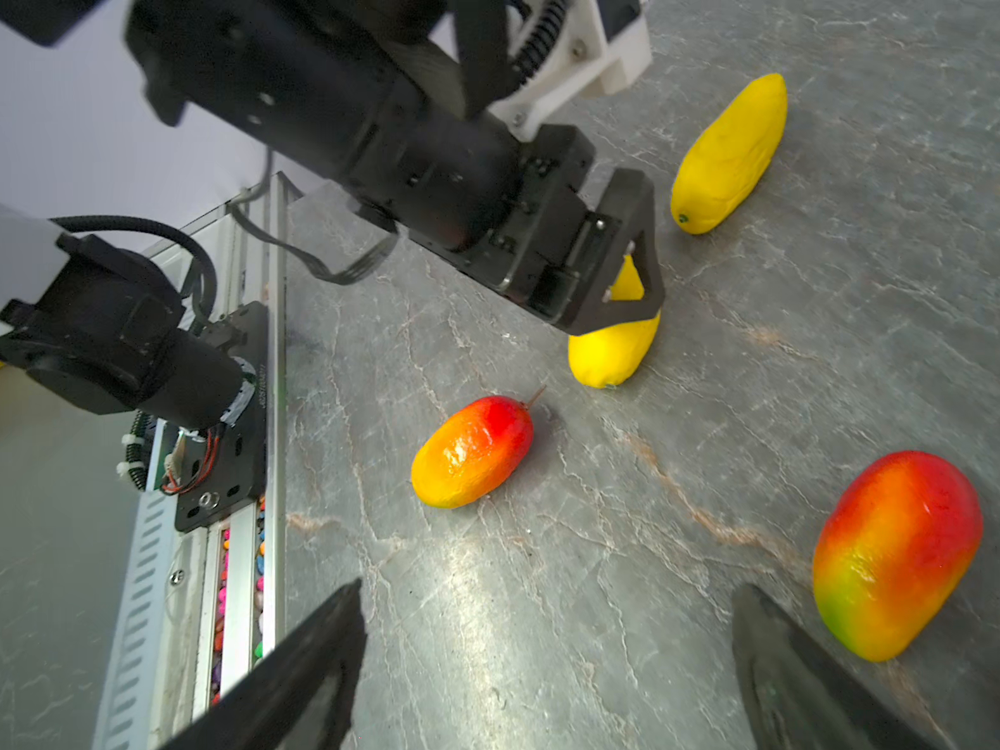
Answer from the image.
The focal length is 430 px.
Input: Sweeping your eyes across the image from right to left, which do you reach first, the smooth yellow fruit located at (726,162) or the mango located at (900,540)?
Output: The mango
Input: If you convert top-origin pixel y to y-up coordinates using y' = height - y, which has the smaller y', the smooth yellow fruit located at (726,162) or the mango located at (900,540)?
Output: The mango
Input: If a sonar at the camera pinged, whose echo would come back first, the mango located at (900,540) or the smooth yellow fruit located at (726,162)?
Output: The mango
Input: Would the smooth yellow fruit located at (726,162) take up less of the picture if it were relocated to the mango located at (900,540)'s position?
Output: No
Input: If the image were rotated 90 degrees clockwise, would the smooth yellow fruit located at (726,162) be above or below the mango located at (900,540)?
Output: Above
